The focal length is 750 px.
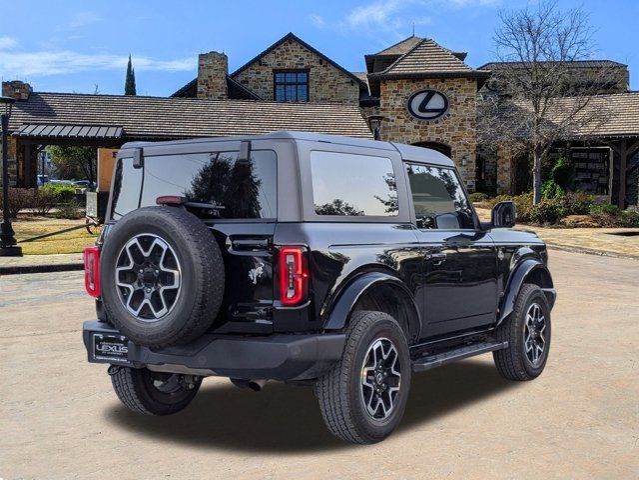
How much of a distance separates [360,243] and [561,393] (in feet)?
7.75

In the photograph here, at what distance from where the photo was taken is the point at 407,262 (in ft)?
16.9

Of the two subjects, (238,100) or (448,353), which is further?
(238,100)

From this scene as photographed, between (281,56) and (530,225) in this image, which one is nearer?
(530,225)

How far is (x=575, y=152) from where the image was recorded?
40.4 metres

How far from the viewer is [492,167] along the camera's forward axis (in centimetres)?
4109

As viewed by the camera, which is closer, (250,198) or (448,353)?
(250,198)

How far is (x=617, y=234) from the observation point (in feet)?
83.5

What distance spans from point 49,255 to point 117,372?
13610 millimetres

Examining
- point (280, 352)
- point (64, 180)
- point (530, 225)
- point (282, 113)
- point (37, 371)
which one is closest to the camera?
point (280, 352)

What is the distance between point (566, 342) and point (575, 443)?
11.9 feet

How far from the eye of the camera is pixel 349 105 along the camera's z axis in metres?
41.7

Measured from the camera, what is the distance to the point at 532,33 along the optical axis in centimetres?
3616

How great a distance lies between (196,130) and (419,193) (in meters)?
32.7

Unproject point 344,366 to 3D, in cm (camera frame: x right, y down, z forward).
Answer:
(15, 75, 446)

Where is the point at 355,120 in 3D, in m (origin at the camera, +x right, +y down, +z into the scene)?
(1.93, -6.32, 39.78)

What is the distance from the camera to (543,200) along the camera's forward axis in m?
30.6

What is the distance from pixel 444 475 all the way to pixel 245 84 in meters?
43.7

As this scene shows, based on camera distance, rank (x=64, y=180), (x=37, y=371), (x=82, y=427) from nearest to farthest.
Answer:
(x=82, y=427) < (x=37, y=371) < (x=64, y=180)

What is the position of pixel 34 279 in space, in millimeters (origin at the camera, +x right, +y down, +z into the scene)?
(-5407, 748, 14250)

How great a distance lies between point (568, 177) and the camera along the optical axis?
38.0 metres

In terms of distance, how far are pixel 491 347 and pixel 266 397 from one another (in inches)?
72.0

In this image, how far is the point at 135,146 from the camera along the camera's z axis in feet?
17.2
